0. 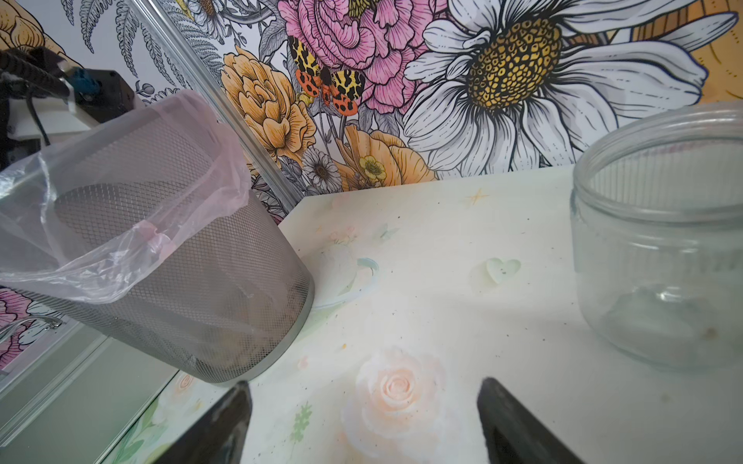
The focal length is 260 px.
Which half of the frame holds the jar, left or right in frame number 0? right
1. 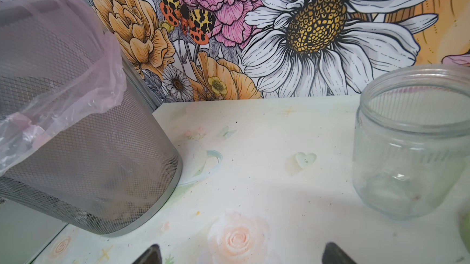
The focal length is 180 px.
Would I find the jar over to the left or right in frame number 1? right
